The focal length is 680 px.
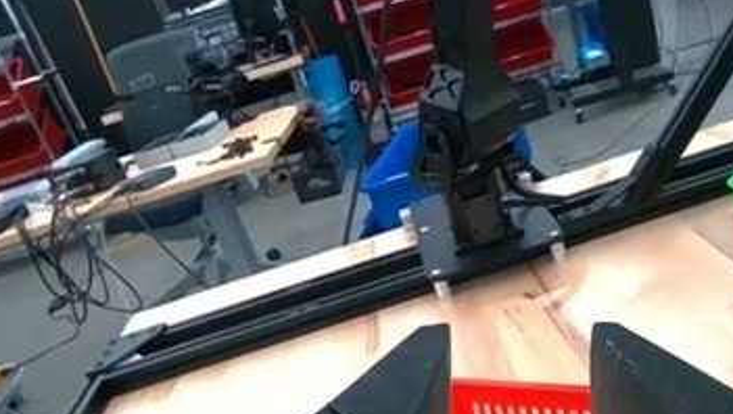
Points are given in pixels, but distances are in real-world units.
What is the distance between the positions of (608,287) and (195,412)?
1.109 feet

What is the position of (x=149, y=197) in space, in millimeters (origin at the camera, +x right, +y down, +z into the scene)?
(-526, -20, 1758)

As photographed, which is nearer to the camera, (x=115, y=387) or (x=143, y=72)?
(x=115, y=387)

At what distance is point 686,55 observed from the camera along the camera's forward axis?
3418mm

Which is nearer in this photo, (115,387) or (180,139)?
(115,387)

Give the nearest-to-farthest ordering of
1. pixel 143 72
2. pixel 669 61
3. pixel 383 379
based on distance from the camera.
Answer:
pixel 383 379, pixel 143 72, pixel 669 61

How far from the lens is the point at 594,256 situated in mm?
556

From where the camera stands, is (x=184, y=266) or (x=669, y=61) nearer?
(x=184, y=266)

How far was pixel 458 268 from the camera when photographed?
0.57m

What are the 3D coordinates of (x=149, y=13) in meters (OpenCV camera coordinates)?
(-1.164, -1.050, 3.942)

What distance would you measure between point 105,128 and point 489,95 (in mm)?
3763

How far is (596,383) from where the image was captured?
98 mm

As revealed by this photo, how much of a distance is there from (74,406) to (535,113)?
10.642 feet

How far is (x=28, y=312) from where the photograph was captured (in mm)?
3394

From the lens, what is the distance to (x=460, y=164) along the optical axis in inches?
22.00

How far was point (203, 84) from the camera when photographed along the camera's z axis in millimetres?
2424

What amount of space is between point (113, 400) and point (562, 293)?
15.72 inches

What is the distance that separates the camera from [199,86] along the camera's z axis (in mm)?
2427

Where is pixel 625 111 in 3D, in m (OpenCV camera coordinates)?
(1.302, -0.480, 3.279)

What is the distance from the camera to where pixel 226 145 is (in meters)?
2.03

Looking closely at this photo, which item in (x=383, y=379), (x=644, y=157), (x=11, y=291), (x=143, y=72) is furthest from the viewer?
(x=11, y=291)

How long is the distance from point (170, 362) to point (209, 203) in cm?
156.1

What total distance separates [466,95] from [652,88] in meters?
3.23
